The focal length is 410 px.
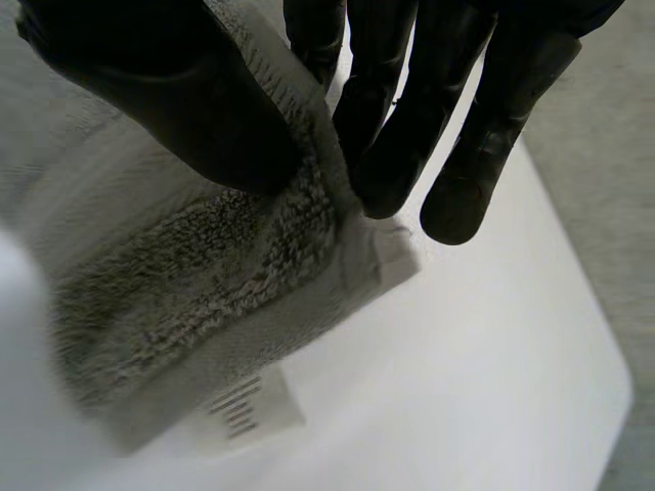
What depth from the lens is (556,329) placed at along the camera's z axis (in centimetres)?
48.5

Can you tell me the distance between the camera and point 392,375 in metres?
0.320

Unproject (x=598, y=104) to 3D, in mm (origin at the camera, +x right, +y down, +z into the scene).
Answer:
(360, -180, 524)

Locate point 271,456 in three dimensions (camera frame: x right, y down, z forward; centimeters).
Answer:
(-3.4, 13.9, 25.9)

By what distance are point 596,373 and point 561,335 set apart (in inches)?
3.31

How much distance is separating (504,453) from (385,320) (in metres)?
0.182

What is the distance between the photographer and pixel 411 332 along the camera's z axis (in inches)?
13.52

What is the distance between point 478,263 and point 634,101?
304 millimetres

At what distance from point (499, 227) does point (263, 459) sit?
0.370 meters

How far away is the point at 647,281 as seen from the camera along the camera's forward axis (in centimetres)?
53.2

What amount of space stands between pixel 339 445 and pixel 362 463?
0.025m

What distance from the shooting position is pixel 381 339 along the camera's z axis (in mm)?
323

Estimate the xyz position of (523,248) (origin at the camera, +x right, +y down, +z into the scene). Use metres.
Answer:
(0.248, 0.007, 0.498)

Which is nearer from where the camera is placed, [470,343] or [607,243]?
[470,343]

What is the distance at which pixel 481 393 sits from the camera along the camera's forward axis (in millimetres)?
374

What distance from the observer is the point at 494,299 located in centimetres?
42.8

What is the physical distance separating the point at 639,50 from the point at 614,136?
101 millimetres

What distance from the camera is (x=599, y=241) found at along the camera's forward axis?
22.11 inches

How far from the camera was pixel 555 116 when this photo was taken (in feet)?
1.848

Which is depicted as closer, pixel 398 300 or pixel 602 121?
pixel 398 300

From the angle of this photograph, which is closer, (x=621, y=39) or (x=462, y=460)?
(x=462, y=460)
